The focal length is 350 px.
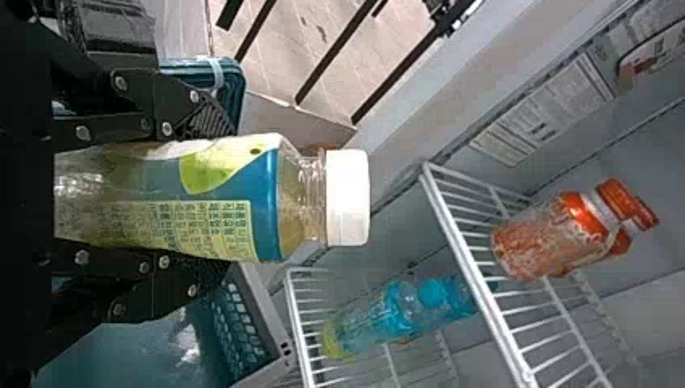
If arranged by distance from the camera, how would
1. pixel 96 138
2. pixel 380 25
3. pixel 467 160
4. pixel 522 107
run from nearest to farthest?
pixel 96 138
pixel 522 107
pixel 467 160
pixel 380 25

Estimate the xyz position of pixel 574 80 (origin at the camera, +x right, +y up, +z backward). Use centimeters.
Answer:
(23.8, 11.8, -36.6)

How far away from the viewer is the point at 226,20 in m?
1.28

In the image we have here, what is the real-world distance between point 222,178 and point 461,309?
0.41m

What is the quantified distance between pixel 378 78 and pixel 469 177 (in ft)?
5.29

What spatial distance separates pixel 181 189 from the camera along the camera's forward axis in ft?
0.42

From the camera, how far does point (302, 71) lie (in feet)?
4.89

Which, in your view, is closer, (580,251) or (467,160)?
(580,251)

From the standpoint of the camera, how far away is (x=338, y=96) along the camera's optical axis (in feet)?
5.08

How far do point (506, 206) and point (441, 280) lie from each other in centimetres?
18.9

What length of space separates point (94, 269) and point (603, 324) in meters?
0.64

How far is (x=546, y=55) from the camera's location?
0.32 meters

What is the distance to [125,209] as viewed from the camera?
0.433ft

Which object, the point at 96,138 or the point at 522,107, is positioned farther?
the point at 522,107

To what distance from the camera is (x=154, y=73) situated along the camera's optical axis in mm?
129

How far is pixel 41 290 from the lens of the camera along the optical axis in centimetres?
8.6

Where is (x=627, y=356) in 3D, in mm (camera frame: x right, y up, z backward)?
(397, -233, -494)

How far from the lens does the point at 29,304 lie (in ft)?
0.28

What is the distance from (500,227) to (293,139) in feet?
3.73

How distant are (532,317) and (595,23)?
445mm

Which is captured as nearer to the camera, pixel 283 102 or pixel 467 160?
pixel 467 160

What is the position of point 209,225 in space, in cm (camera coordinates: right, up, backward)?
(-5.1, -1.2, -12.9)

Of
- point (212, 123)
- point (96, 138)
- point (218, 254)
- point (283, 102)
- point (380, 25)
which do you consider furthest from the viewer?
point (380, 25)
